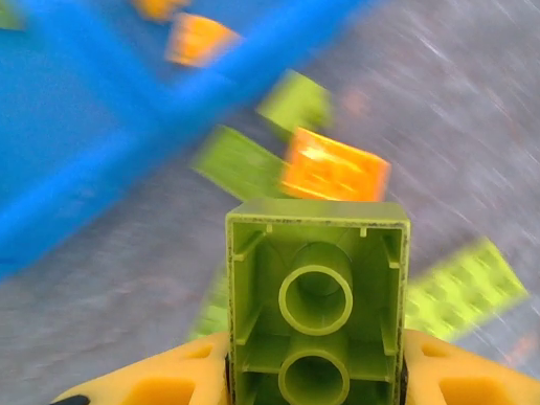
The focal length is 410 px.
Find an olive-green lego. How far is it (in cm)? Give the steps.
Position in the image: (318, 268)
Endpoints: (230, 325), (402, 325)
Apparent size = 402 - 230 = 172 px
Physical size ~ 3.1 cm
Distance from the camera = focal length * physical size / apparent size = 410 * 3.1 / 172 = 7.4 cm
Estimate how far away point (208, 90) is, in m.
0.209
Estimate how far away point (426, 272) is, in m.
0.229
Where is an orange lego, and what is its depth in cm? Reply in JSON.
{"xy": [200, 38], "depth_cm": 24.0}
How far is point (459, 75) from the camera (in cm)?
25.5
